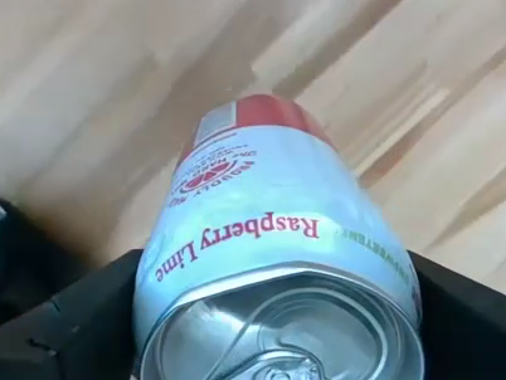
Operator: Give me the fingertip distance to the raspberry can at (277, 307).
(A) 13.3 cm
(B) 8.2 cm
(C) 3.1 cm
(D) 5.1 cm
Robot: C
